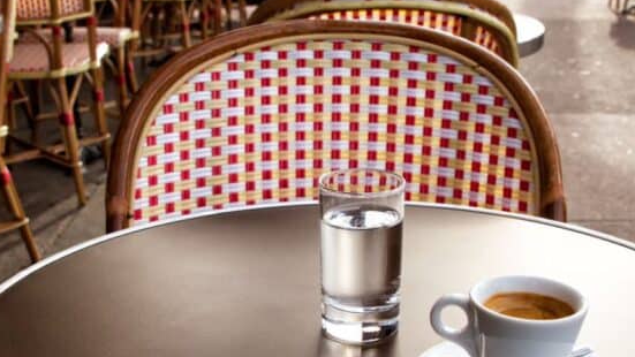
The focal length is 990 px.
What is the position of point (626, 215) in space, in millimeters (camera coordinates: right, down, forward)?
(1042, 127, 3360)

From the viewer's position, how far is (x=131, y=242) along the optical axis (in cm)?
99

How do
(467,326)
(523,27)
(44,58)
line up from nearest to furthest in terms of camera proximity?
(467,326) < (523,27) < (44,58)

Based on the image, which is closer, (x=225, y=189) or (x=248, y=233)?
(x=248, y=233)

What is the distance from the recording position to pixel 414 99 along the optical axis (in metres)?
1.48

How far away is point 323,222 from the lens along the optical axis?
0.80 meters

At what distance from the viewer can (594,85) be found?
5.33 m

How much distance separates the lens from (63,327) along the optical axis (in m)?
0.82

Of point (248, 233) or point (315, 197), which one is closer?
point (248, 233)

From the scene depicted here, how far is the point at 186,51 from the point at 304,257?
21.9 inches

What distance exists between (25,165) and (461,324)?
338 centimetres

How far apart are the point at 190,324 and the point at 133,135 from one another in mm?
558

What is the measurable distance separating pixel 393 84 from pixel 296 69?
0.15 meters

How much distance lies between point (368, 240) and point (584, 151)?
3504 millimetres

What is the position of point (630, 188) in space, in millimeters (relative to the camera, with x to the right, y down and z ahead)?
(1145, 36, 3639)

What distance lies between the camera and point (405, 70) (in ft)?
4.85

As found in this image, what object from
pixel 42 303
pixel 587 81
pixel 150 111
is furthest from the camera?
pixel 587 81

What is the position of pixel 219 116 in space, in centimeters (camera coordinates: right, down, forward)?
(-14, -9, 145)

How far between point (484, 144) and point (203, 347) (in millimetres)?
753

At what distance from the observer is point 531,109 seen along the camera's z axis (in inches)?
53.5

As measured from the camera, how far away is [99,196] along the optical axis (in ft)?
11.7

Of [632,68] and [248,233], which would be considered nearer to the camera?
[248,233]

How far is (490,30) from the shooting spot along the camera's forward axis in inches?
72.9
